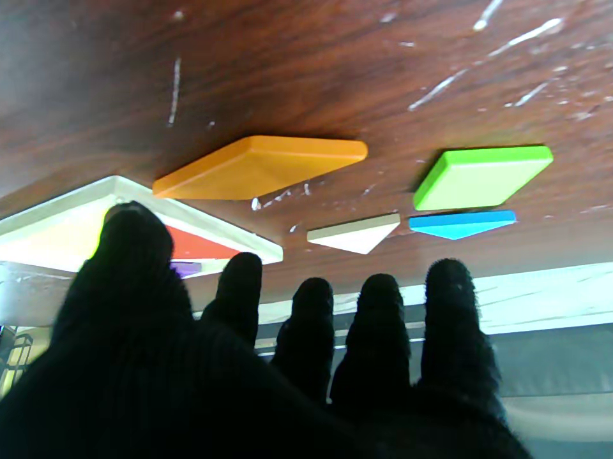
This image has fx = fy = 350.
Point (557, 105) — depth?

About 13.9 centimeters.

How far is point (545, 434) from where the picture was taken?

Around 46.3 centimeters.

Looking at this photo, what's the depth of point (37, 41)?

Looks like 8.7 centimeters.

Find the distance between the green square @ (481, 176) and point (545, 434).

My estimate is 45.9 centimeters.

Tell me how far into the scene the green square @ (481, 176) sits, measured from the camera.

Maybe 17.2 centimeters.

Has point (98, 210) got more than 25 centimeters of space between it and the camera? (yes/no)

no

